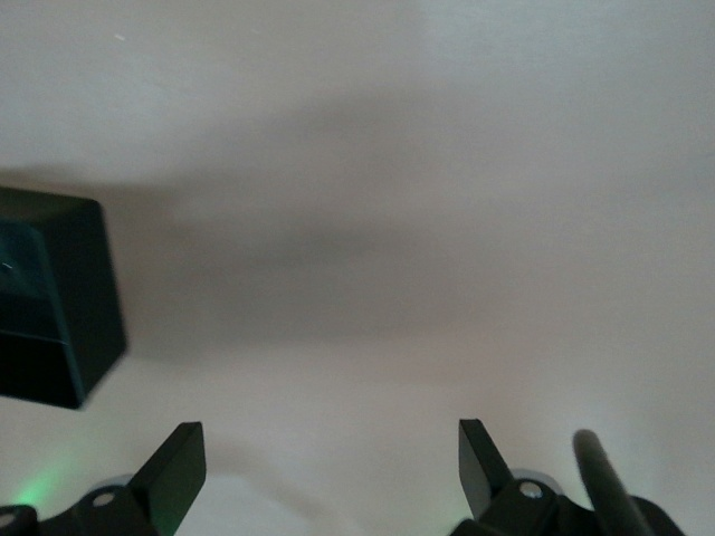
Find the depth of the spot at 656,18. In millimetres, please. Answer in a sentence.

It's roughly 340 mm from the lens.

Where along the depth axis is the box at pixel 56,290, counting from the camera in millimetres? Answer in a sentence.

That's 436 mm.

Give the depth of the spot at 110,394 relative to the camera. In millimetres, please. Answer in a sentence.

Its depth is about 632 mm.

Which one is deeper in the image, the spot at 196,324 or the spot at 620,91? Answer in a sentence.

The spot at 196,324 sits farther back.

